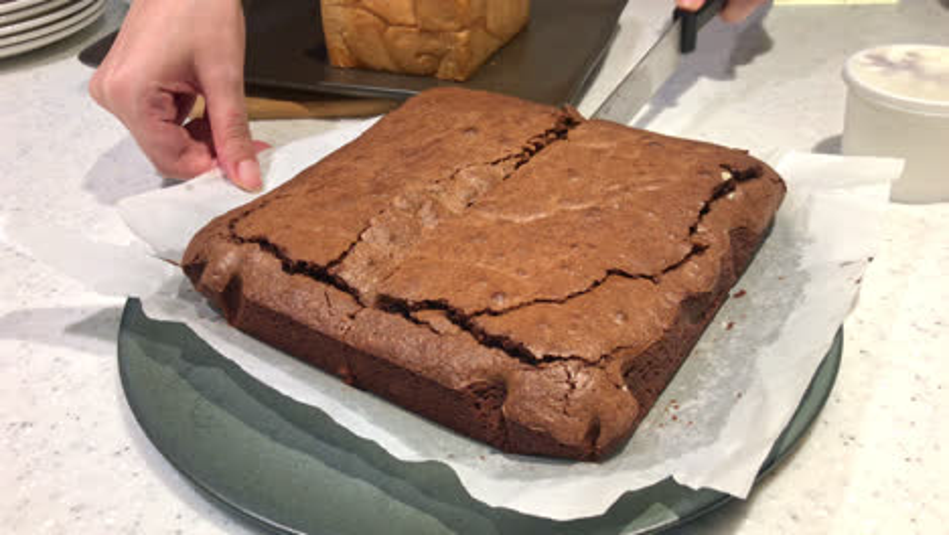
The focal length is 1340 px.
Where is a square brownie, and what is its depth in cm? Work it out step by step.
Position in the image: (497, 264)
Opposite edges: (189, 272), (749, 260)
Apparent span = √((749 - 189)² + (272 - 260)²) = 560 px
Physical span ≈ 24.5 cm
Depth = focal length · physical span / apparent span = 1340 · 24.5 / 560 = 58.6 cm
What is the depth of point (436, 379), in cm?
55.3
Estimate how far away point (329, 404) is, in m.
0.577
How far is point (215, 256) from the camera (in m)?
0.613
